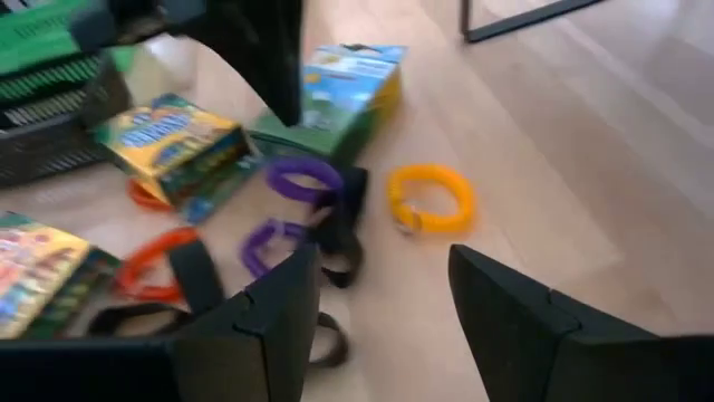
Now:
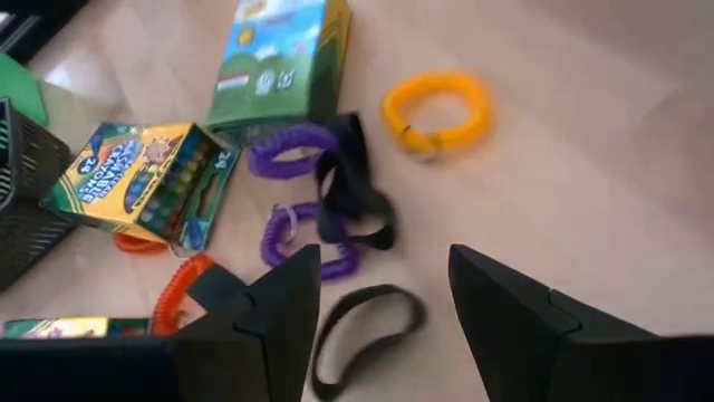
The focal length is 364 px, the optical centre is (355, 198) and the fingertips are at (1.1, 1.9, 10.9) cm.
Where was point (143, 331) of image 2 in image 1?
[113, 269]
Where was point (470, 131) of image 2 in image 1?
[449, 224]
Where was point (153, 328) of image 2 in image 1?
[121, 270]
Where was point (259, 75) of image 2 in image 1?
[308, 110]
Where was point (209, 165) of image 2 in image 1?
[234, 161]
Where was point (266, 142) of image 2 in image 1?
[287, 161]
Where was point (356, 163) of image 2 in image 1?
[349, 210]
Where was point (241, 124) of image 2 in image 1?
[276, 141]
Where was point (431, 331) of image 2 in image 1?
[349, 369]
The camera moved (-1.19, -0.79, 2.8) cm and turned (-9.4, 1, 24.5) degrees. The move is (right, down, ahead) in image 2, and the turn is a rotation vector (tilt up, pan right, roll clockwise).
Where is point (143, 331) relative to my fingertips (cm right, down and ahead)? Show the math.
Match in image 1: (113, 269)
Lens distortion: small
Corrected for the turn = (113, 269) rotated by (9.4, -1, -24.5) degrees = (151, 302)
Parallax in y = 302 − 331 = -29 px
Pixels from centre = 302 − 198 = 104 px
Depth = (focal length × move down − pixels from centre × move ahead) ÷ parallax = (364 × (-0.79) − 104 × 2.8) ÷ (-29) = (-287.56 − 291.2) ÷ (-29) = -578.76 ÷ (-29) = 20.0 cm
Right of the camera ≈ -11.8 cm
Down from the camera ≈ 7.4 cm
From the fingertips = (right, down, depth) − fingertips = (-11.8, 7.4, 20.0) − (1.1, 1.9, 10.9) = (-12.9, 5.5, 9.1) cm
Between the fingers? no
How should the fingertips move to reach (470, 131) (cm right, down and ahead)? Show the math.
Match in image 1: (449, 224)
Lens distortion: small
Corrected for the turn = (449, 224) rotated by (9.4, -1, -24.5) degrees = (433, 126)
Parallax in x = 433 − 470 = -37 px
Pixels from centre = 433 − 355 = 78 px
Depth = (focal length × move right − pixels from centre × move ahead) ÷ parallax = (364 × (-1.19) − 78 × 2.8) ÷ (-37) = (-433.16 − 218.4) ÷ (-37) = -651.56 ÷ (-37) = 17.6 cm
Right of the camera = (x − centre x) × depth ÷ focal length = (470 − 355) × 17.6 ÷ 364 = 5.6 cm
Down from the camera = (y − centre y) × depth ÷ focal length = (131 − 198) × 17.6 ÷ 364 = -3.2 cm
From the fingertips = (right, down, depth) − fingertips = (5.6, -3.2, 17.6) − (1.1, 1.9, 10.9) = (4.5, -5.1, 6.7) cm
Between the fingers? no
